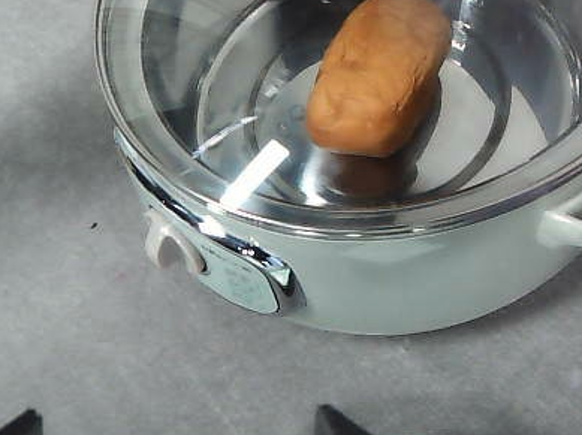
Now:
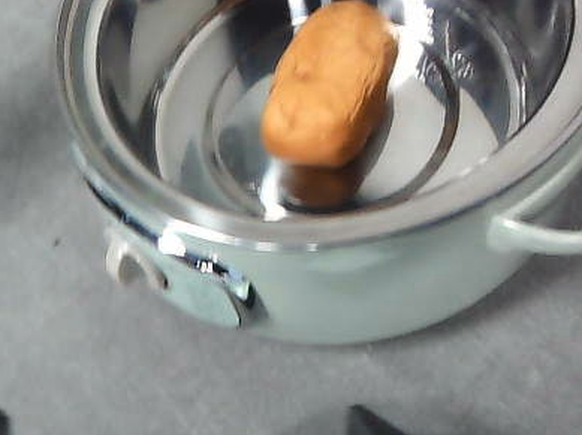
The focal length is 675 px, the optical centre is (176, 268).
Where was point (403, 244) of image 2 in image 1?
[450, 234]
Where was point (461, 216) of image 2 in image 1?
[511, 207]
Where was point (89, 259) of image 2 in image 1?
[125, 242]
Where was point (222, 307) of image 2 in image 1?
[260, 293]
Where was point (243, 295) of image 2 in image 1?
[283, 281]
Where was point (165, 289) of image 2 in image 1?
[203, 273]
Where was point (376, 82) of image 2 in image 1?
[426, 72]
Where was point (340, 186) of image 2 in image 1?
[385, 176]
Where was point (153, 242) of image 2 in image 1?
[193, 226]
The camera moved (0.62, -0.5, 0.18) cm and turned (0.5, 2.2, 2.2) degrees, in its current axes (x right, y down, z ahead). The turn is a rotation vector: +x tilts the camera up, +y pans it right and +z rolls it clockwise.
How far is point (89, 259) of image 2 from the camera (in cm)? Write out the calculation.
In image 1: (125, 242)
Lens distortion: small
With the camera's turn undone = (125, 242) rotated by (-0.5, -2.2, -2.2) degrees = (98, 250)
Disparity in x = 98 − 89 = 9 px, too small to triangulate
Depth by eye ≈ 42.5 cm
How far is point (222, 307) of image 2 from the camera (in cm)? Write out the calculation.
In image 1: (260, 293)
Lens distortion: small
With the camera's turn undone = (260, 293) rotated by (-0.5, -2.2, -2.2) degrees = (235, 296)
Disparity in x = 235 − 222 = 13 px
Pixels from centre = 235 − 176 = 59 px
Depth = (focal length × move right − pixels from centre × move ahead) / disparity = (675 × 0.62 − 59 × 0.18) / 13 = (418.5 − 10.62) / 13 = 407.88 / 13 = 31.4 cm
